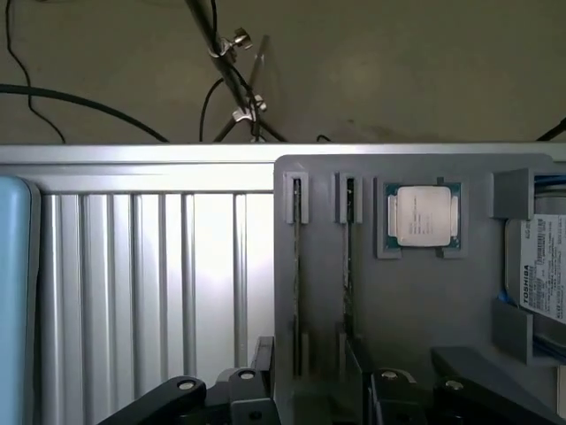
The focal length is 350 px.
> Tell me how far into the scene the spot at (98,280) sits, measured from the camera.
265 mm.
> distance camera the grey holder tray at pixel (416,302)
257 mm.
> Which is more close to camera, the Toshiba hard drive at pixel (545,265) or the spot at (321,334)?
The Toshiba hard drive at pixel (545,265).
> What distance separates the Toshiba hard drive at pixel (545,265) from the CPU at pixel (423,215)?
76 mm.
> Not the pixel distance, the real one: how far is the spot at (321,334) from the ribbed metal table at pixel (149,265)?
140 mm.
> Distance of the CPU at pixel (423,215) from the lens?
242 mm.
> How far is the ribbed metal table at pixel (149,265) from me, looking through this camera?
266 mm.
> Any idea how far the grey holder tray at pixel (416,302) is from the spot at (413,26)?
1142 mm.
